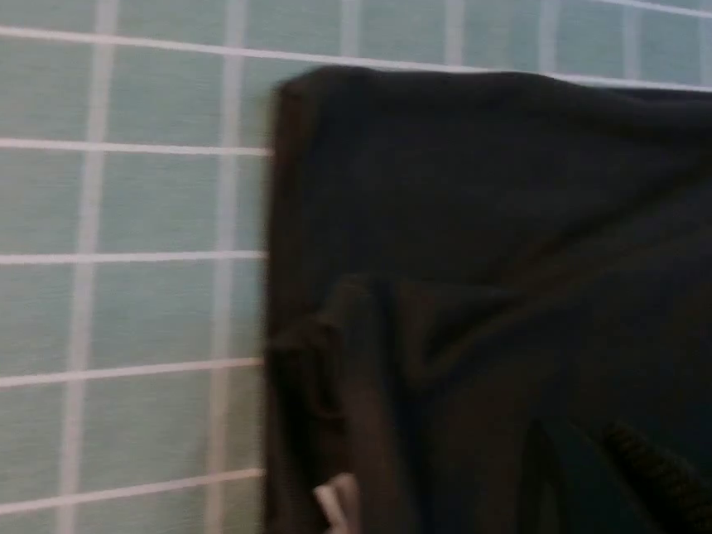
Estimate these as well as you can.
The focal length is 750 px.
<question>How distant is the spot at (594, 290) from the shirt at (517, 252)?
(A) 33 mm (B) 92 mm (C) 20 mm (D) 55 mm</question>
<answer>A</answer>
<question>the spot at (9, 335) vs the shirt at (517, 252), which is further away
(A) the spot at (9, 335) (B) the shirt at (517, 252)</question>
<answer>B</answer>
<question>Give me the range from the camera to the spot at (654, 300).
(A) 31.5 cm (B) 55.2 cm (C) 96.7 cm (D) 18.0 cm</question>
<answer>A</answer>
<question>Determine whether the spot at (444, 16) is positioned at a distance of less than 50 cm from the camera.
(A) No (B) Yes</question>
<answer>B</answer>
